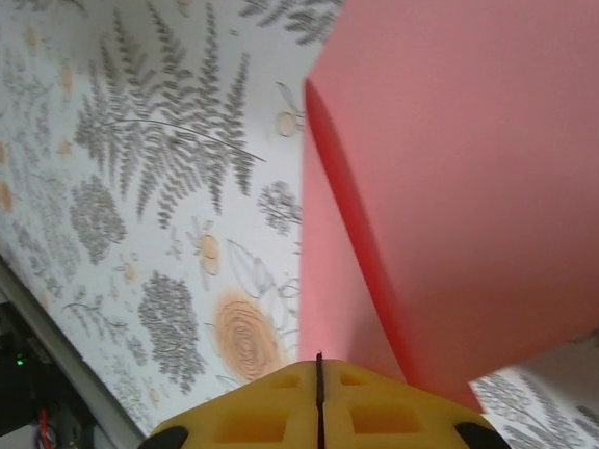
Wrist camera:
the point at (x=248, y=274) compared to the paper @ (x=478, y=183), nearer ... The paper @ (x=478, y=183)
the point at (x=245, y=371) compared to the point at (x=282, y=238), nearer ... The point at (x=282, y=238)
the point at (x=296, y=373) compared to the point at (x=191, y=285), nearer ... The point at (x=296, y=373)
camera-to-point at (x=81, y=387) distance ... 31.6 cm
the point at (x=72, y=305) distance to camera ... 30.1 cm
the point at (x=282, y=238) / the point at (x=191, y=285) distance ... 6.6 cm
